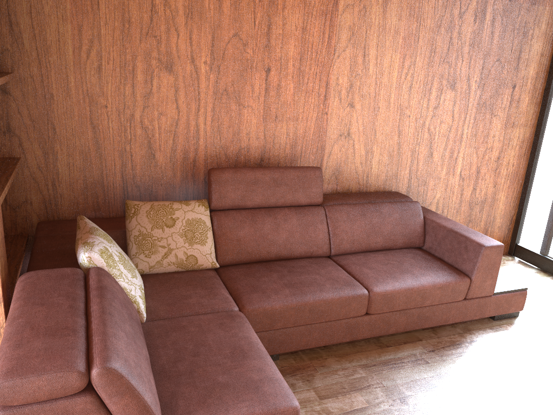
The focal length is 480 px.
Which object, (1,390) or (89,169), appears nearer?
(1,390)

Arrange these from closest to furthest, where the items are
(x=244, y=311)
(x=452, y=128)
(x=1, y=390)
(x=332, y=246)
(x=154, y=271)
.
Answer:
(x=1, y=390), (x=244, y=311), (x=154, y=271), (x=332, y=246), (x=452, y=128)

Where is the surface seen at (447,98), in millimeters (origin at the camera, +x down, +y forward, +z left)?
(-709, 3043, -1040)

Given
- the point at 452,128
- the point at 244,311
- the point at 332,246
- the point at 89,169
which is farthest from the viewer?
the point at 452,128

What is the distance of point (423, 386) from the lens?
2.07 metres

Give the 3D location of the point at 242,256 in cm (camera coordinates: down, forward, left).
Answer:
(23, 238, 21)

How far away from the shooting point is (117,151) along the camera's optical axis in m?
2.38

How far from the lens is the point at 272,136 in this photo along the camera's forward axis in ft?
8.76

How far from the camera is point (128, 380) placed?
47.9 inches

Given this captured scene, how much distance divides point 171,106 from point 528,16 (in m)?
2.36

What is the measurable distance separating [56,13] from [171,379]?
1.65 m

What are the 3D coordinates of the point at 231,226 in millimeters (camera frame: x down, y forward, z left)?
(82, 2388, 264)

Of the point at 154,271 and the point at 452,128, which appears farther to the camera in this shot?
the point at 452,128

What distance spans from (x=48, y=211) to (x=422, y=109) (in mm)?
2208

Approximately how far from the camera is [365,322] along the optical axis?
2.28 m

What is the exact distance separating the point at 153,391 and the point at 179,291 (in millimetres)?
755

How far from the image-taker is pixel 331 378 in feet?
6.80

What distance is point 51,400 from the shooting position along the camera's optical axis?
1157mm

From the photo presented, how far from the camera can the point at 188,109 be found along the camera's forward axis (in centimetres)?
245

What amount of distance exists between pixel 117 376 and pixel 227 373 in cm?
44

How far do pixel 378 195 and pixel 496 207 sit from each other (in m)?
1.16

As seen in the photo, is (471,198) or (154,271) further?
(471,198)

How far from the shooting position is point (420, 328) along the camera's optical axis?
8.02 ft
